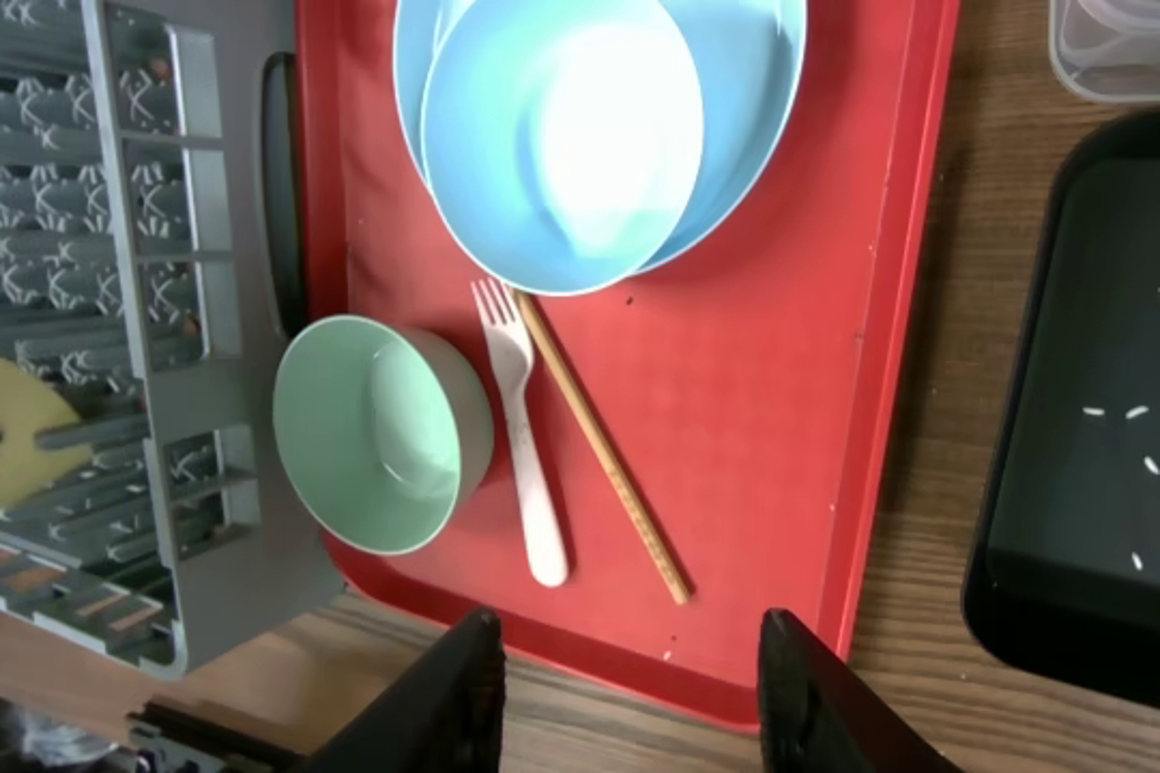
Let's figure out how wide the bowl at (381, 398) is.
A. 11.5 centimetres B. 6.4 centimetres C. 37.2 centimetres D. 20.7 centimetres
A. 11.5 centimetres
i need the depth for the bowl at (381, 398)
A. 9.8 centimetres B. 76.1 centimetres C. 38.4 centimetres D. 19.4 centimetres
C. 38.4 centimetres
